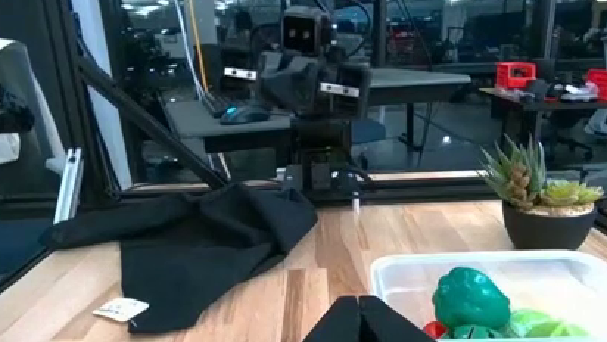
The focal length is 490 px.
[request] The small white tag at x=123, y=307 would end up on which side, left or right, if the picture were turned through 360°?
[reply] Left
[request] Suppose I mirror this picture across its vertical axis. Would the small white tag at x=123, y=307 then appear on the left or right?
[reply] Right
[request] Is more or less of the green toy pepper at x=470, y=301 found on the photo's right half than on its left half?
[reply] More
